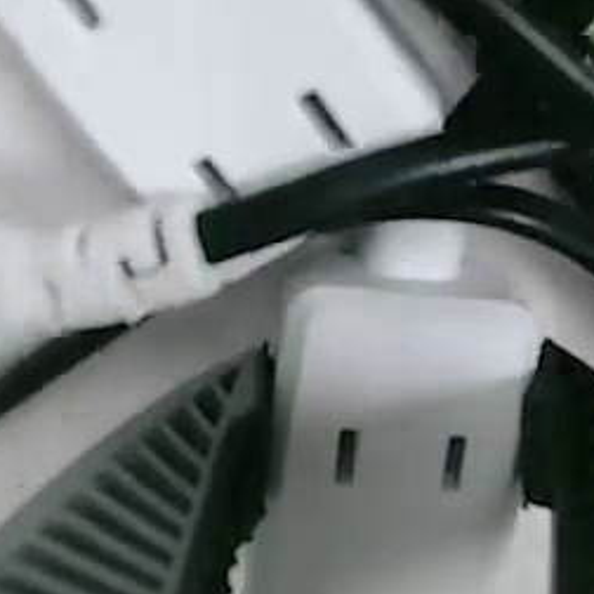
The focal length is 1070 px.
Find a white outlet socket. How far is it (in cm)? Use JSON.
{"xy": [387, 562], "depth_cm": 12.3}
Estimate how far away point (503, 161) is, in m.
0.11
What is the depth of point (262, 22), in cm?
10.7
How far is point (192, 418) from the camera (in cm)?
11.0
